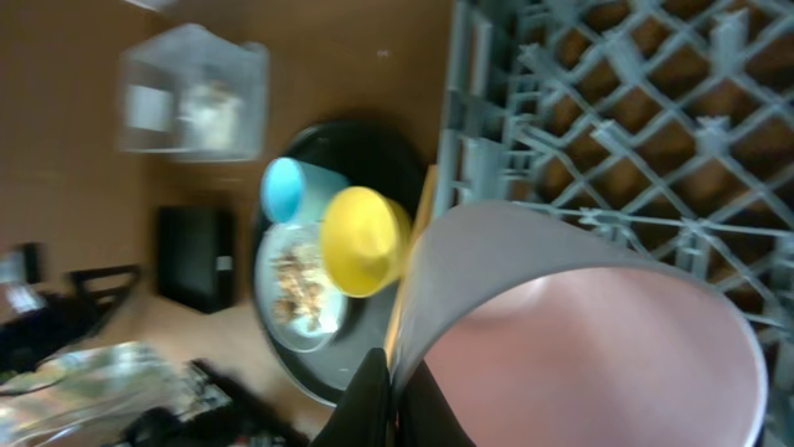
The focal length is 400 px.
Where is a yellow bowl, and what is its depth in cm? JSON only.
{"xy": [365, 229], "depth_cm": 48.7}
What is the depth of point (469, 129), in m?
0.320
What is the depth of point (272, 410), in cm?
62.2
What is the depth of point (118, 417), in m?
2.330
